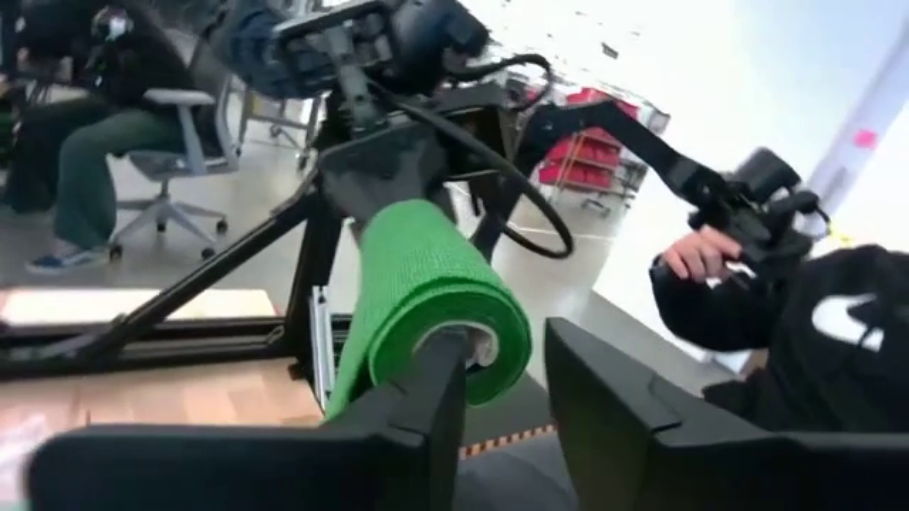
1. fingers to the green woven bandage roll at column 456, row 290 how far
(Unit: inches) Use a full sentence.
The separation between the fingertips and the green woven bandage roll at column 456, row 290 measures 0.6 inches.
